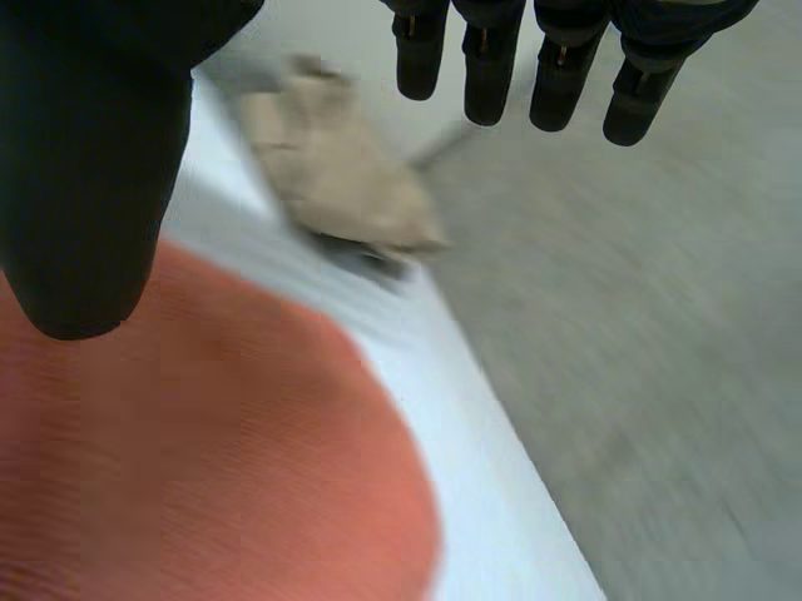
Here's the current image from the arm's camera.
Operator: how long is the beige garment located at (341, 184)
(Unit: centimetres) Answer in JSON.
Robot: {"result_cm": 21.7}
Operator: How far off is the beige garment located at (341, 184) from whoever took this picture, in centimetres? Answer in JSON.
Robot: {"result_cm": 44.2}
